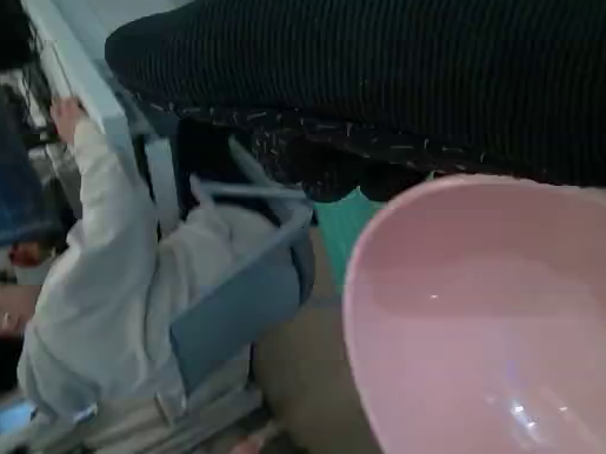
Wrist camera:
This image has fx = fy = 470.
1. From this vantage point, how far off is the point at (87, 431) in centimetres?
~406.0cm.
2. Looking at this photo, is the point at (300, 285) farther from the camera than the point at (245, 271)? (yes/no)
Yes.
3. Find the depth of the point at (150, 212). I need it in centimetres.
~99.4cm.
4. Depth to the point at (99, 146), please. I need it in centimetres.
~99.3cm.
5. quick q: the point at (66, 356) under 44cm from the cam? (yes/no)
No.
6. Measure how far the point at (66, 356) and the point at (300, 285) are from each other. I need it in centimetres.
~55.7cm.
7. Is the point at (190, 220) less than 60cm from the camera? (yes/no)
No.
